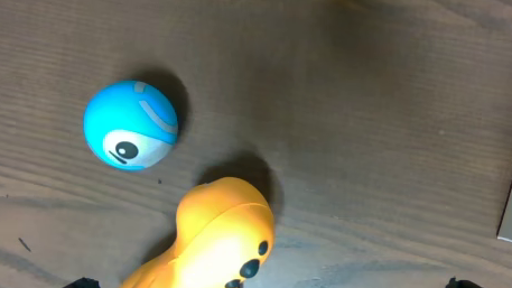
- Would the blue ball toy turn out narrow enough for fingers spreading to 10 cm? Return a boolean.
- True
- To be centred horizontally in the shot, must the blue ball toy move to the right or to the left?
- Right.
